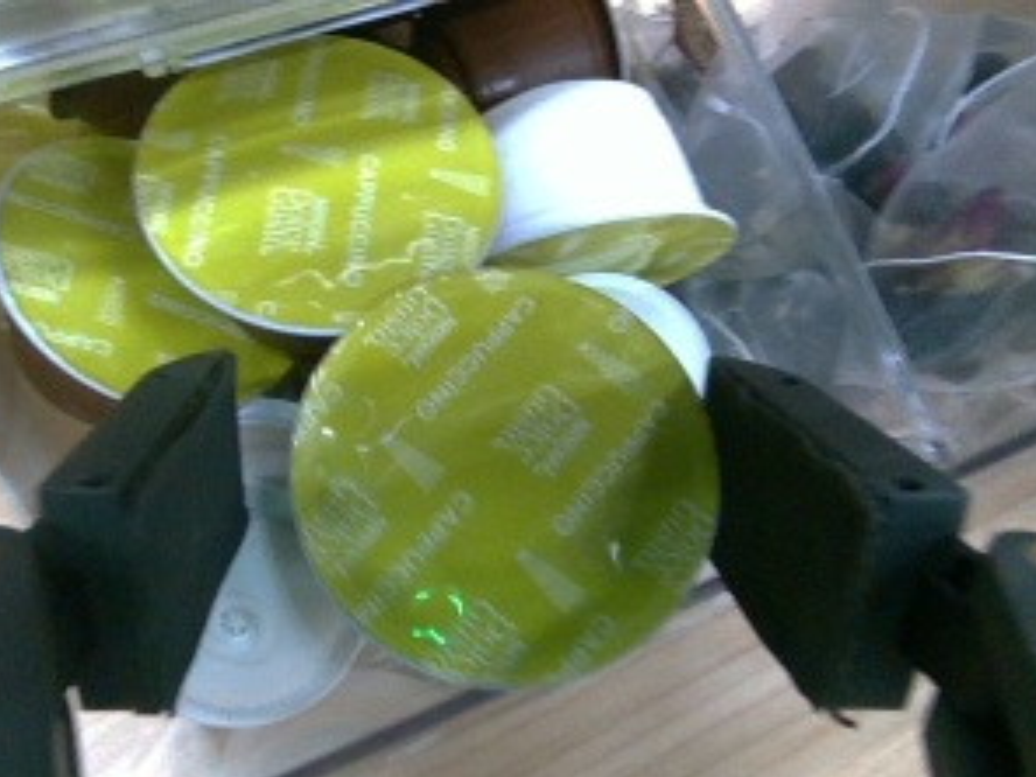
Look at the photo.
1. The coffee capsule — how wide is it in reality? Write numbers in words.
fifty-three millimetres
2. Camera distance of the coffee capsule? Write numbers in words.
ninety-four millimetres
